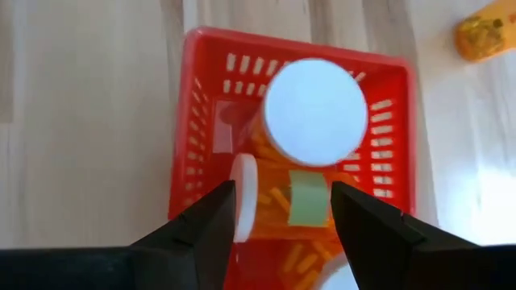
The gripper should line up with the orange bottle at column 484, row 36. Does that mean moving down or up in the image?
up

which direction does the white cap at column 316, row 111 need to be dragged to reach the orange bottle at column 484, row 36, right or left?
right

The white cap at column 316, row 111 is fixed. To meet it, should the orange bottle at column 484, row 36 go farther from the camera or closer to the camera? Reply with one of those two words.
closer

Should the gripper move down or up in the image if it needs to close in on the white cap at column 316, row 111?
up

